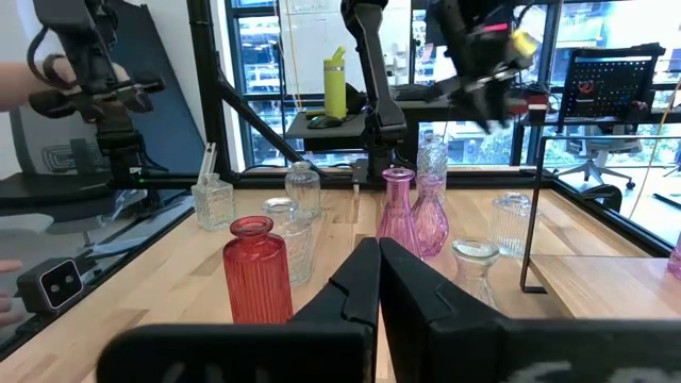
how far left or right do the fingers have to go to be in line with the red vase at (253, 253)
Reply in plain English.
Something like 86 millimetres left.
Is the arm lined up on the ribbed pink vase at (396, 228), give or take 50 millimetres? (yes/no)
No.
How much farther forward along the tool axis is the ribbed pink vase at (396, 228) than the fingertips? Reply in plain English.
Around 250 millimetres forward.
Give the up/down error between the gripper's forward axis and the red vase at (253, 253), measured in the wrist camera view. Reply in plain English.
Moving 86 millimetres down aligns it.
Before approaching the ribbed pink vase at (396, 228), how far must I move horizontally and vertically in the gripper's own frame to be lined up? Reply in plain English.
Shift 42 millimetres right and 116 millimetres down.
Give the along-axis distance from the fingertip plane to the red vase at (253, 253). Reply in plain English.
Looks like 143 millimetres.
